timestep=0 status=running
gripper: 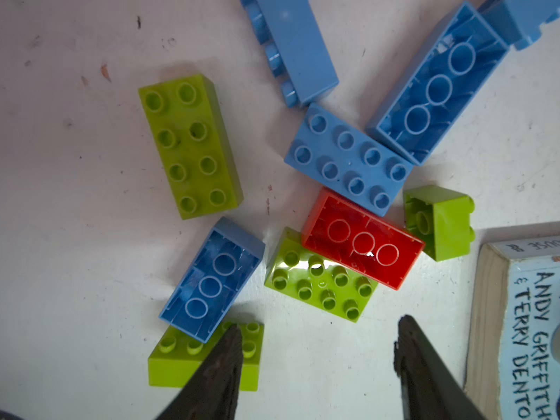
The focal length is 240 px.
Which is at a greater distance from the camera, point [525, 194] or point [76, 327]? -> point [76, 327]
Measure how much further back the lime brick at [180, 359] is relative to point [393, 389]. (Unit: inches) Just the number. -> 3.2
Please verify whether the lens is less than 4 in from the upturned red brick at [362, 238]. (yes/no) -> no
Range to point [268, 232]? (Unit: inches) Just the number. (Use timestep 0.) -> 6.1
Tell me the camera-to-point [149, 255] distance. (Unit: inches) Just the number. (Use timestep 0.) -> 6.3
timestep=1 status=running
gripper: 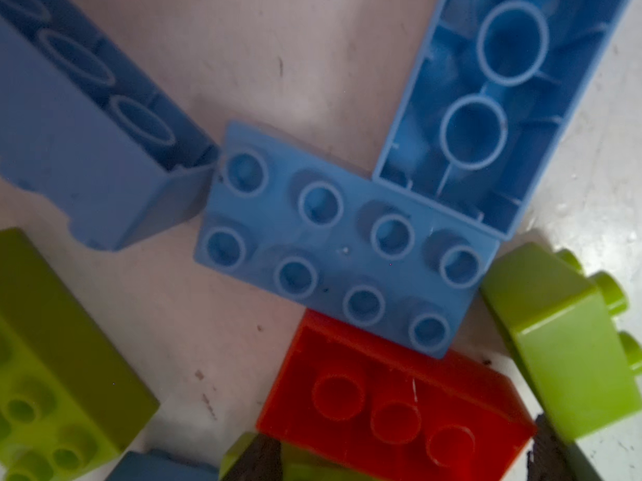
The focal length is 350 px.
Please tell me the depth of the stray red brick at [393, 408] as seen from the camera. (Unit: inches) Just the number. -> 3.4
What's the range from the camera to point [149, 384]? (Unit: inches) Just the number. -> 4.8
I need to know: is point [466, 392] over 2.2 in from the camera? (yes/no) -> yes
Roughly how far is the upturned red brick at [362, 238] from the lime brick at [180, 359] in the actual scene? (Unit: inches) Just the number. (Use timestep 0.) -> 4.9
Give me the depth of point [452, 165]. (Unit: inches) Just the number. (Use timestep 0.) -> 5.4
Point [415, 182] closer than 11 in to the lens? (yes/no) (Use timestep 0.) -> yes
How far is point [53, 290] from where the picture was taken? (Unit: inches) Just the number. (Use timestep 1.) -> 4.4
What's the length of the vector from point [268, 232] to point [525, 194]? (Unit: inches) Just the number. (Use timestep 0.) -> 6.7
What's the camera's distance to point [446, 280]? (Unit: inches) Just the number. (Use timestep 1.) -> 2.8
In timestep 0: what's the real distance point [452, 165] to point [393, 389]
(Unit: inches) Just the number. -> 5.1
